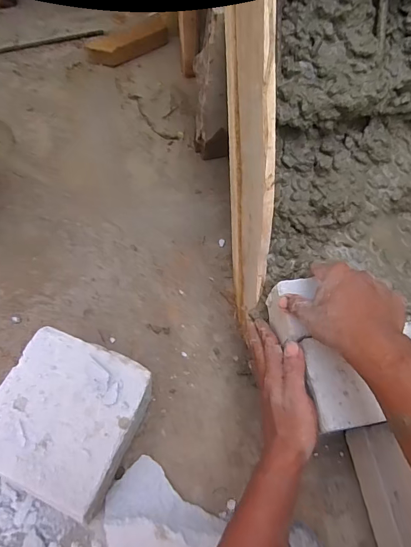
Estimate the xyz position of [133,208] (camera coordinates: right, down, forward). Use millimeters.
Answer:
(-143, -128, 757)

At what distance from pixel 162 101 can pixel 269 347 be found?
688 millimetres

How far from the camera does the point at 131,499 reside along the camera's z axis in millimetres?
499

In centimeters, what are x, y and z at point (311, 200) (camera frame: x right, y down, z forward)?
(14.4, -10.0, 52.2)

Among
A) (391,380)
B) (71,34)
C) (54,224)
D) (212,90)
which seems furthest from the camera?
(71,34)

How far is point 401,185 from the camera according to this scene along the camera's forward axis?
21.24 inches

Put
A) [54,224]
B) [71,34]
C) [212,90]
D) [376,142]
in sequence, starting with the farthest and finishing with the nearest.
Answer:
[71,34], [54,224], [212,90], [376,142]

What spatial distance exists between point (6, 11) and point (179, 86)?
0.550 meters

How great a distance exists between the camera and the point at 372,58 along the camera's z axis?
49.7 centimetres

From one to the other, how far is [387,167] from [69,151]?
620mm

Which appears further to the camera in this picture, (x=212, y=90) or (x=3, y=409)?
(x=212, y=90)

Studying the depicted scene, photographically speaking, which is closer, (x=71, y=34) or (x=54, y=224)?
(x=54, y=224)

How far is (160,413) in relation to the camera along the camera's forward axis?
58.6 centimetres

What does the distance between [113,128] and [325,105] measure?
1.690 ft

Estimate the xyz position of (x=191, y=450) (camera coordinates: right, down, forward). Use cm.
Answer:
(-2.0, 26.1, 56.5)

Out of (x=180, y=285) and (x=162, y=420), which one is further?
(x=180, y=285)

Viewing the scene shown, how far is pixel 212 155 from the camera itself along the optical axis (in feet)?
2.657

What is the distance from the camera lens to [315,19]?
1.578 feet

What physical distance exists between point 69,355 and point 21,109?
64.6cm

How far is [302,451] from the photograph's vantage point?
39.5cm

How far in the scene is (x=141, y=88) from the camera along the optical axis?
0.925m

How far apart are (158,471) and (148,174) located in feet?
1.813

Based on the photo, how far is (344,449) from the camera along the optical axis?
1.902 feet
